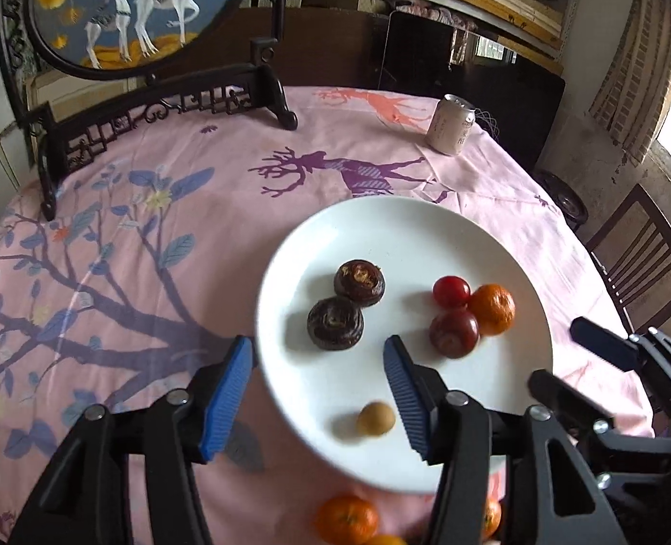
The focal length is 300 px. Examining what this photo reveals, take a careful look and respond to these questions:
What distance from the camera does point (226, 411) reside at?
0.082 m

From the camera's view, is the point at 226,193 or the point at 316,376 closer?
the point at 316,376

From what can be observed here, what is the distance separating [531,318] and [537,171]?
1323mm

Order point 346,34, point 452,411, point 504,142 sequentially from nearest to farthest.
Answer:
point 452,411
point 346,34
point 504,142

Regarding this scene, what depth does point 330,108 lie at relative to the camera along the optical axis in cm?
46.3

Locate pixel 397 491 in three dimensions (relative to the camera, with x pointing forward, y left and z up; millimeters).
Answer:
(135, -38, -127)

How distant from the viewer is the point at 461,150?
0.443m

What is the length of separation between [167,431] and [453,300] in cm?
22.4

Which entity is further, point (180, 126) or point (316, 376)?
point (180, 126)

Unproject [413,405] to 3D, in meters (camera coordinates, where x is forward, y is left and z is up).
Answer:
(0.083, -0.025, -0.041)

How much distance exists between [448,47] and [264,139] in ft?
8.097

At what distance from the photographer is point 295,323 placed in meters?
0.212

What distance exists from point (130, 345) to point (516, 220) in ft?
1.526

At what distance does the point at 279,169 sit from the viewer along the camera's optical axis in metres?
0.330

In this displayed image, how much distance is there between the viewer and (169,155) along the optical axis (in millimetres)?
325

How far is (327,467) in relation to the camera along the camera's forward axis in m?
0.167

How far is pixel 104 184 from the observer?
0.916ft
